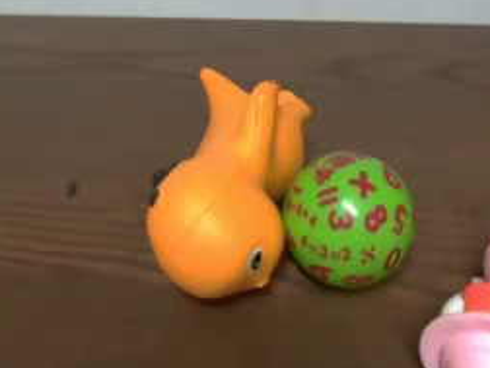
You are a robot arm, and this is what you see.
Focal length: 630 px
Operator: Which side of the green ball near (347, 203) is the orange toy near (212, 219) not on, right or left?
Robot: Right.
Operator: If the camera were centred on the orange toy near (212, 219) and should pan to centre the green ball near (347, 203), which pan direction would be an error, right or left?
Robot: Left.
